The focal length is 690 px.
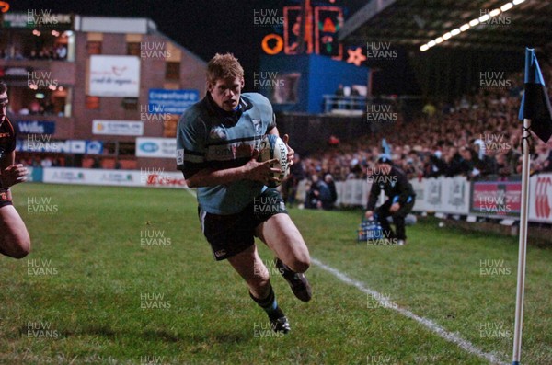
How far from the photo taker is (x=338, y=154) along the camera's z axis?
4241 cm

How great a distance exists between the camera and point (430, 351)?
5465 millimetres

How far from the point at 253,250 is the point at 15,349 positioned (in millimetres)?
2032

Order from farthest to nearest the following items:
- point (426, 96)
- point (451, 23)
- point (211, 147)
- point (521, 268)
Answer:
point (426, 96) > point (451, 23) > point (211, 147) > point (521, 268)

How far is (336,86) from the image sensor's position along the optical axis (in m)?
54.8

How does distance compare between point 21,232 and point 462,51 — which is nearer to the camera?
point 21,232

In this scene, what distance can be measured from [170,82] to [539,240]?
4737cm

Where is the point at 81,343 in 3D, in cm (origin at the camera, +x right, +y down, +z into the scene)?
(-152, 126, 541)

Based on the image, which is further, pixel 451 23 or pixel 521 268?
pixel 451 23

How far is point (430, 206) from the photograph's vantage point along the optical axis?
2256cm

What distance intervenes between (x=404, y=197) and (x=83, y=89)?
4915 cm

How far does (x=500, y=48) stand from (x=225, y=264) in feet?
106

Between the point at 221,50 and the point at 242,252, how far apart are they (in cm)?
5045

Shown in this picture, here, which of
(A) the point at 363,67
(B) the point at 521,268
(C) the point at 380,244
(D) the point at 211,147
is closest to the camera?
(B) the point at 521,268

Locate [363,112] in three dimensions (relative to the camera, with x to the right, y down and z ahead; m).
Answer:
(6.39, -5.08, 50.34)

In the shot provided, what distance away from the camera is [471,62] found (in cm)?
4162

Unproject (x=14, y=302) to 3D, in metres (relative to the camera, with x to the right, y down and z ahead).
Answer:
(-2.65, 1.22, 7.01)

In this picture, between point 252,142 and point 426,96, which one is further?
point 426,96

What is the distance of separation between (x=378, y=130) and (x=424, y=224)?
83.0ft

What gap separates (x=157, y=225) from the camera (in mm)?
17500

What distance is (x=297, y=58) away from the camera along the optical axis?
53.5 m

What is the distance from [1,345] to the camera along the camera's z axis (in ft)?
17.2

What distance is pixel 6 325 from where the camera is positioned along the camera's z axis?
5.93 m
